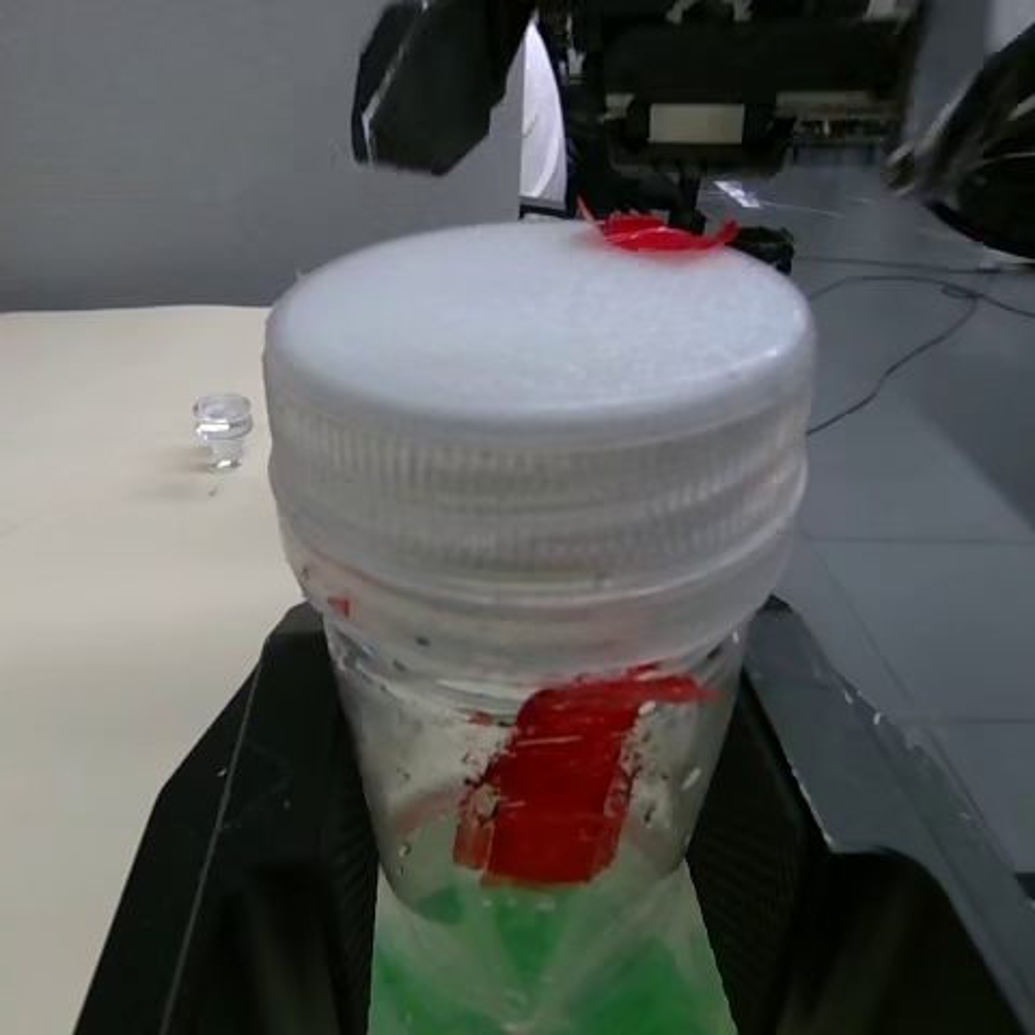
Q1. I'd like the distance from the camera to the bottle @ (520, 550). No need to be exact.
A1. around 2in

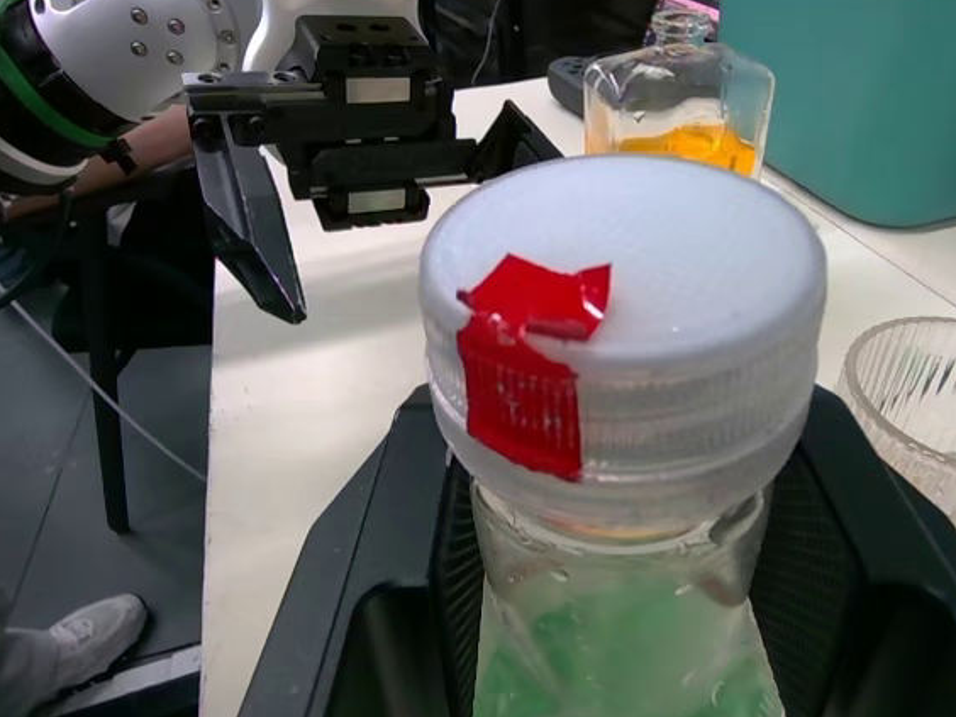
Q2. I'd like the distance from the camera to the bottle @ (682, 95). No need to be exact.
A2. around 14in

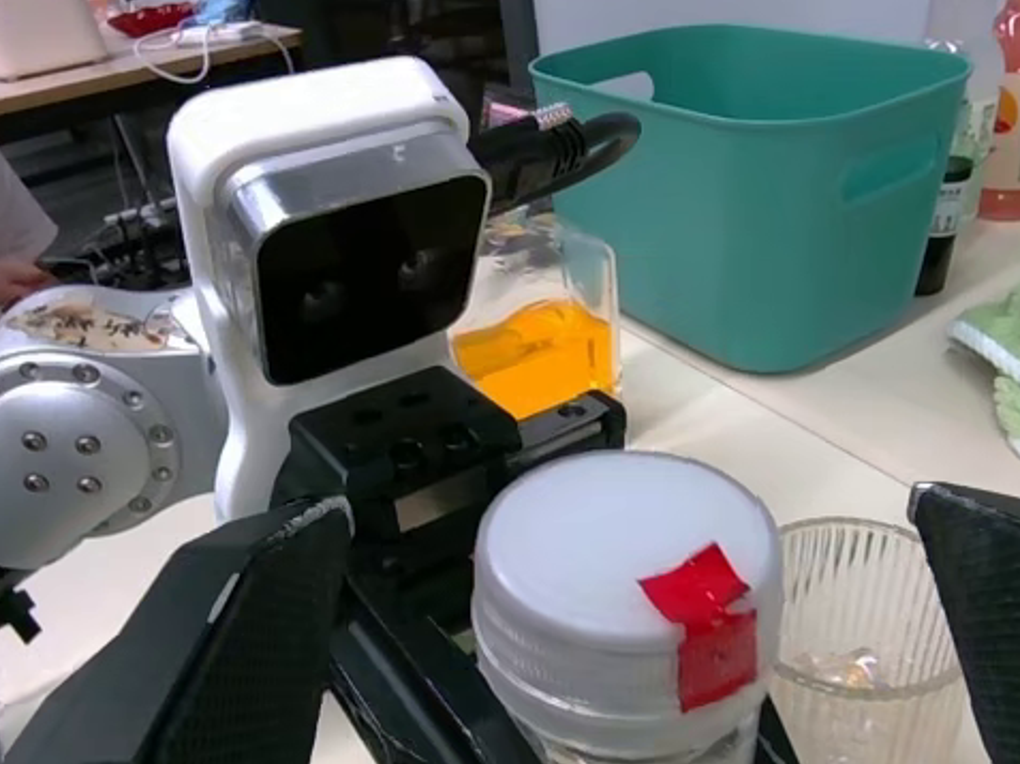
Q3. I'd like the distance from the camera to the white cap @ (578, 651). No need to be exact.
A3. around 3in

